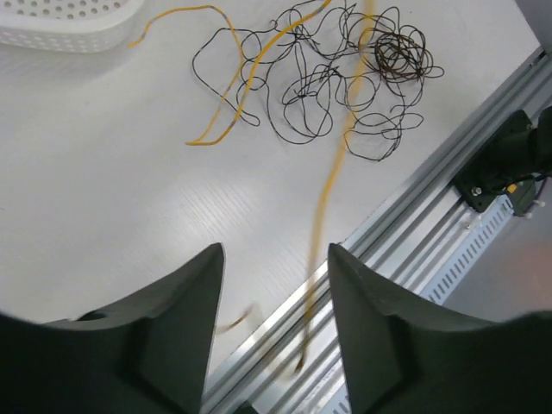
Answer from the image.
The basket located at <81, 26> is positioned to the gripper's left.
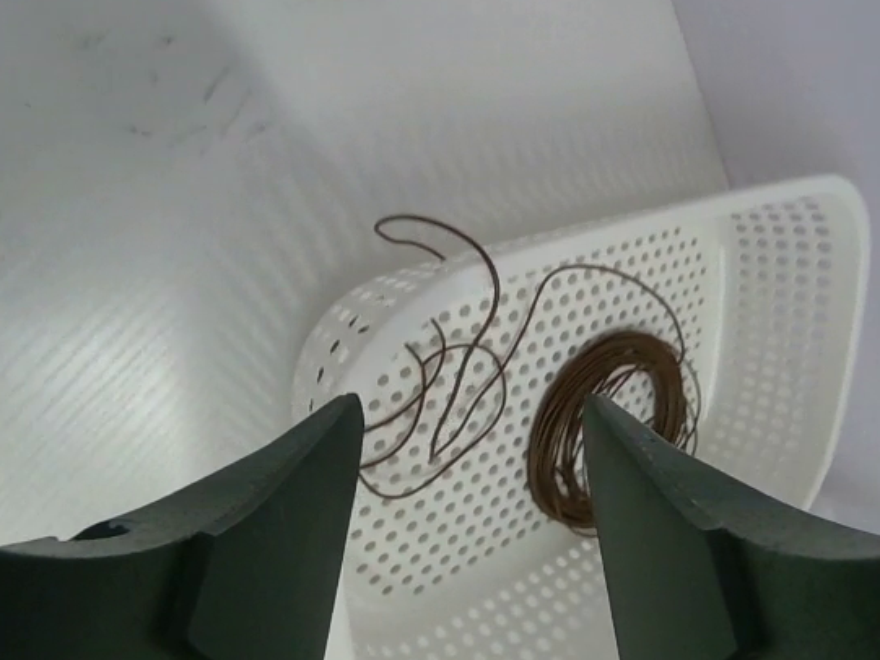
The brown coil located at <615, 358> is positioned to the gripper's right.
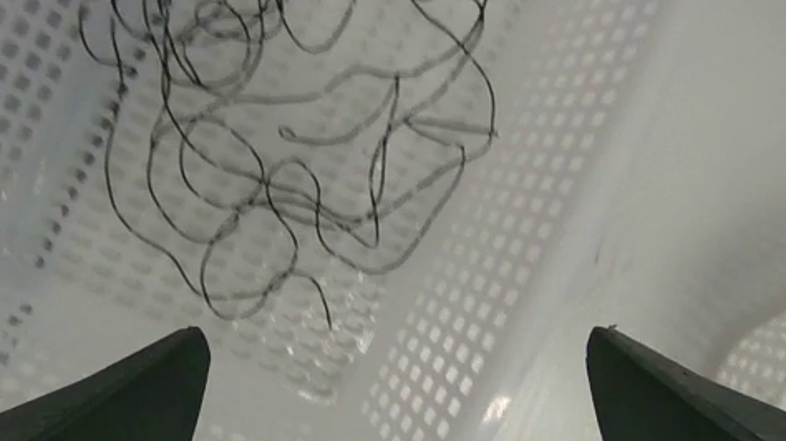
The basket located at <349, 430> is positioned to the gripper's left.
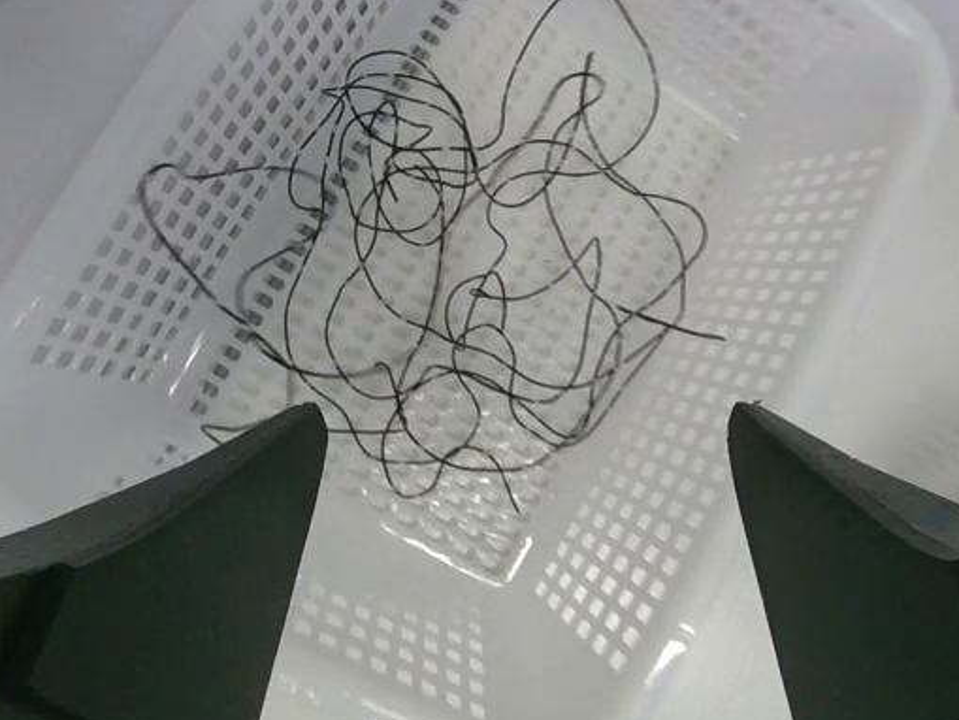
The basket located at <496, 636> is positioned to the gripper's left.
